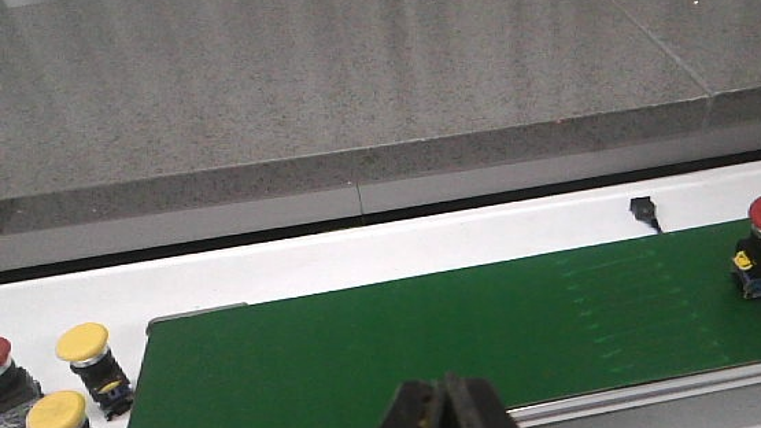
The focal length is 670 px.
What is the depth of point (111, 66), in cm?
87.2
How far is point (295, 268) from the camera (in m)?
0.678
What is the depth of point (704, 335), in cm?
47.3
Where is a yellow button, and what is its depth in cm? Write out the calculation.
Location: (84, 342)
Opposite edges: (58, 342), (106, 342)
Size in the image = 106 - 58 = 48 px
Actual size: about 3.7 cm
Distance = focal length * actual size / size in the image = 670 * 3.7 / 48 = 51.6 cm
